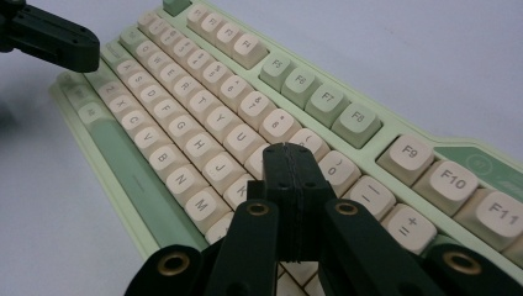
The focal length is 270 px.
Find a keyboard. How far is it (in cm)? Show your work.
Pixel: (199, 94)
Edge pixels: (67, 121), (495, 151)
Size in pixels = √((495 - 67)² + (151 - 121)²) = 429 px
Physical size ≈ 25.0 cm
Depth = focal length × physical size / size in pixels = 270 × 25.0 / 429 = 15.7 cm
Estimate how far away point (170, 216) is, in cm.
13.1
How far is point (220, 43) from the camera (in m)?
0.18
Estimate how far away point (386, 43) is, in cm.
20.4
